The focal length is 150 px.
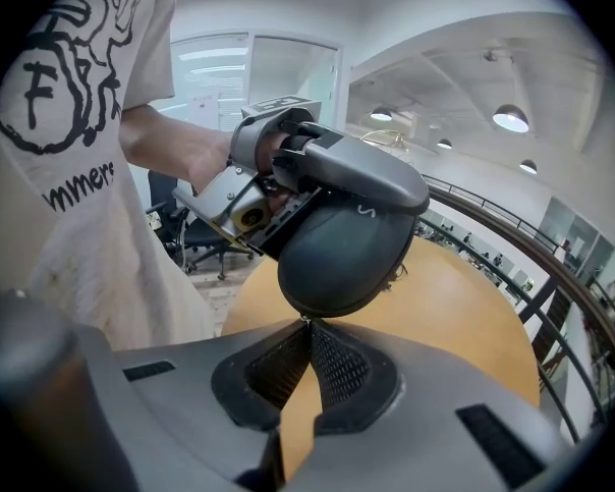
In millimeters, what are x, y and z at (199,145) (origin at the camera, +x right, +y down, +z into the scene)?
(-114, -105, 124)

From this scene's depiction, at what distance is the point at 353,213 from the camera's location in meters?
0.101

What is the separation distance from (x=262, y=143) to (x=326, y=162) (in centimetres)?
5.8

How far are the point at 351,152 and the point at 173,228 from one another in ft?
5.591

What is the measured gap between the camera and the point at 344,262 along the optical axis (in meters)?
0.097

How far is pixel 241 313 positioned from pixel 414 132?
18.667ft

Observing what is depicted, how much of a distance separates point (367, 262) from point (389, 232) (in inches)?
1.01

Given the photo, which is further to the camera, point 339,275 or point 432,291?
point 432,291

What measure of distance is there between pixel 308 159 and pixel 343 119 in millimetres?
1932

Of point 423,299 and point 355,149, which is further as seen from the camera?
point 423,299

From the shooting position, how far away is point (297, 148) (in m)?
0.109

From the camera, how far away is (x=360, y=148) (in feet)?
0.308

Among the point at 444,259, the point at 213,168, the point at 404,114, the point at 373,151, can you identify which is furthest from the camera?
the point at 404,114

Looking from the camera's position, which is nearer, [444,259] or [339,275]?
[339,275]

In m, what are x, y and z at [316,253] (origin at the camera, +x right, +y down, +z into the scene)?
(0.006, 0.005, 0.101)

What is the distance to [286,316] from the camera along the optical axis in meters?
0.332

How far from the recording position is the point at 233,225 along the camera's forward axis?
0.395 ft

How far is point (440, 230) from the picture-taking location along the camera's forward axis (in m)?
0.817

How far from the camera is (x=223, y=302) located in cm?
115.1

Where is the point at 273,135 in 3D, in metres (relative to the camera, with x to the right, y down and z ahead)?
(-0.029, -0.092, 0.111)

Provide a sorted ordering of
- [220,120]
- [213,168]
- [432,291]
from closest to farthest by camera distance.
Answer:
[213,168] → [432,291] → [220,120]

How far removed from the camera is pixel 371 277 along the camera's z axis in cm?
9.8

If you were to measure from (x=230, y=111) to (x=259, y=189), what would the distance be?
184.1 centimetres
